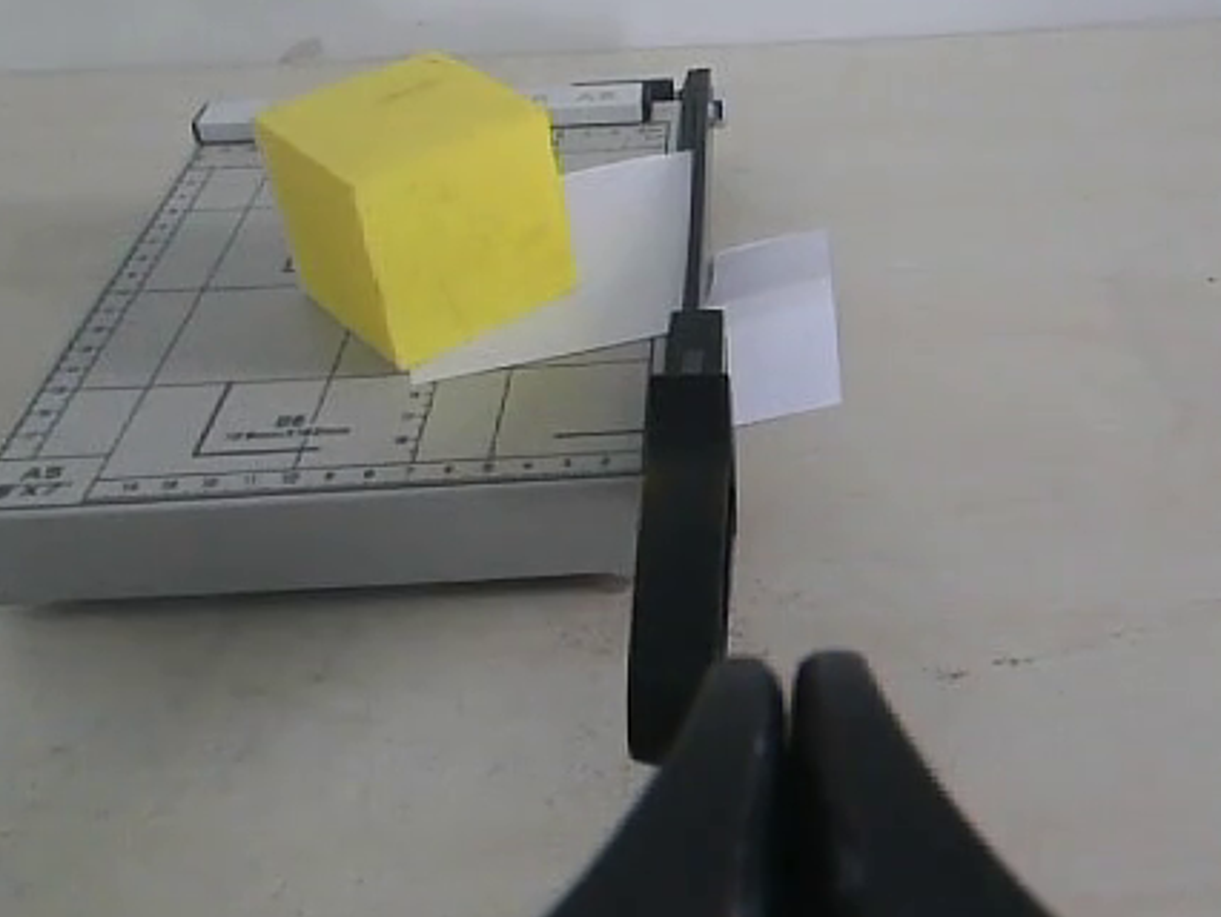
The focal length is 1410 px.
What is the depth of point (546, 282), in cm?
42.2
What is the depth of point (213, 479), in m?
0.36
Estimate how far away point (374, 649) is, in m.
0.37
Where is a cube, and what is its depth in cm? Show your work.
Location: (414, 167)
Edges: (381, 70), (470, 337)
Span in the image = sqrt((470 - 381)**2 + (337 - 70)**2) = 281 px
Physical span ~ 8.2 cm
Depth = focal length * physical span / span in the image = 1410 * 8.2 / 281 = 41.1 cm
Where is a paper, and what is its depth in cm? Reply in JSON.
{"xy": [631, 207], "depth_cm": 47.0}
